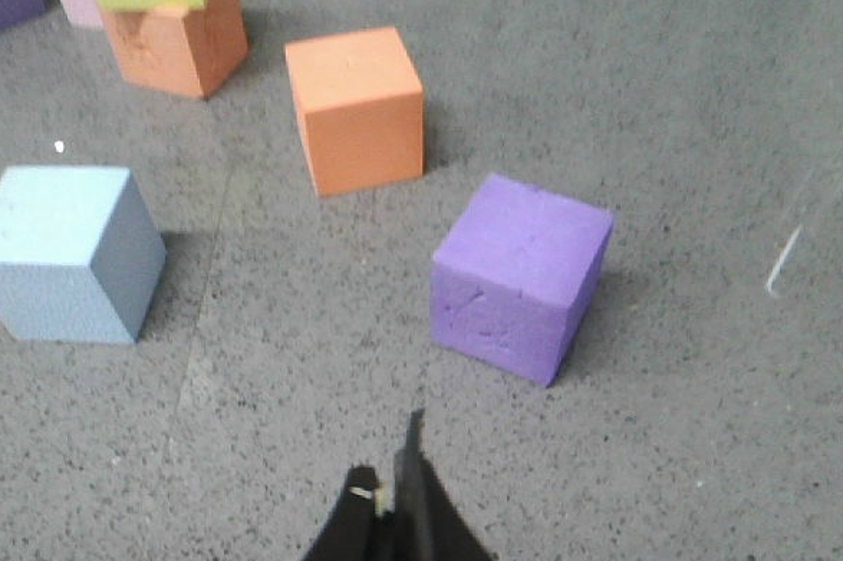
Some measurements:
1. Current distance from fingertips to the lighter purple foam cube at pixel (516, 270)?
I'd put it at 178 mm.
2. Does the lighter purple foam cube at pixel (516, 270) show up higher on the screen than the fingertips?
Yes.
